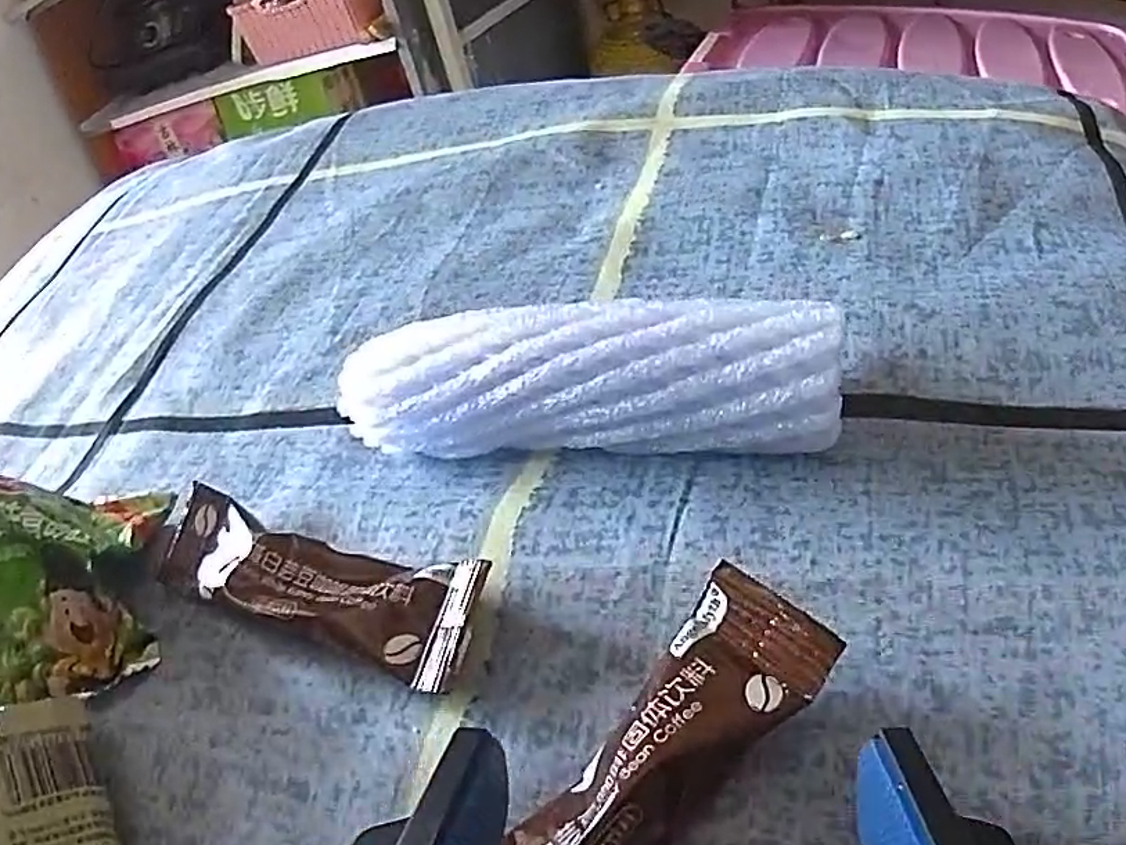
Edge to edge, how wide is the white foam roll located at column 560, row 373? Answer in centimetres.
~3.0 centimetres
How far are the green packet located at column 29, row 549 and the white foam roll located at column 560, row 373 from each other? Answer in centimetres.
~14.1 centimetres
